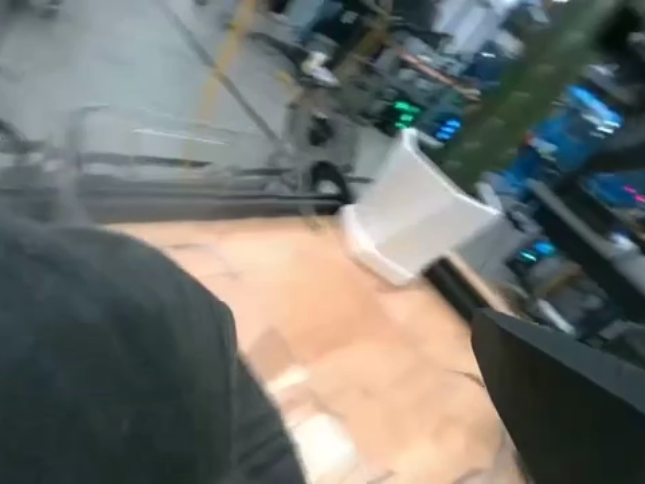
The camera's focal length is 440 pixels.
Operator: From where this photo was taken, how far away is the spot at (616, 194), in cm?
Robot: 96.5 cm.
Operator: How far off is the spot at (171, 89) from whoever took this picture, in cm?
Robot: Approximately 263.5 cm.
Operator: In this image, which is closer: the spot at (242, 57) or the spot at (188, 253)?
Robot: It looks like the spot at (188, 253) is nearer.
Operator: What's the length of the vector from the spot at (116, 27) to the spot at (378, 338), in cm?
Robot: About 311.2 cm, straight-line.
Operator: Need the closer of the spot at (528, 225) and the spot at (116, 27) to the camera.
Robot: The spot at (528, 225) is closest.
Operator: What's the z-distance of the spot at (378, 338) from the camera, in cm?
Robot: Estimated at 42.7 cm.
